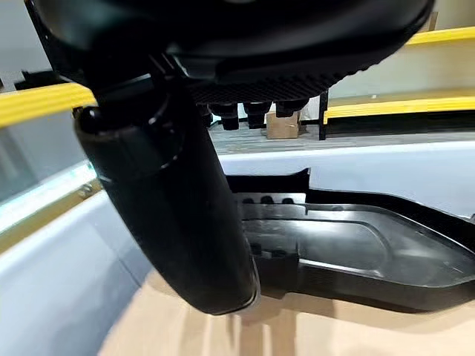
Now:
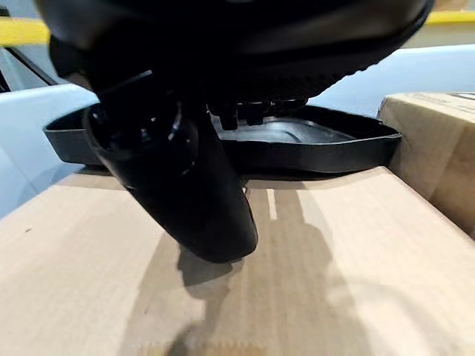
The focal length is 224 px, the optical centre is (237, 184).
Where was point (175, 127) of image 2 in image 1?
on the gripper
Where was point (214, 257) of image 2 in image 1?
on the gripper
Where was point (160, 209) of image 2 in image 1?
on the gripper
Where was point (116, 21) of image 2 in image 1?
on the gripper
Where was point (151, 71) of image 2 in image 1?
on the gripper
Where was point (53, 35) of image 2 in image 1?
on the gripper
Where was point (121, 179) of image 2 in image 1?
on the gripper
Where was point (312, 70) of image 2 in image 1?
on the gripper
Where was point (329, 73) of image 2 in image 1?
on the gripper
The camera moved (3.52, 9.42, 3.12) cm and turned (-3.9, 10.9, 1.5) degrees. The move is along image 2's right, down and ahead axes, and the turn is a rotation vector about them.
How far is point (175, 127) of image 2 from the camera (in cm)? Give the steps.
Same point in image 1: it moves with the camera, so can't triangulate
Depth by eye ~ 5.1 cm
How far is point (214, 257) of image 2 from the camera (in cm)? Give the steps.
Same point in image 1: it moves with the camera, so can't triangulate
Depth by eye ~ 8.0 cm
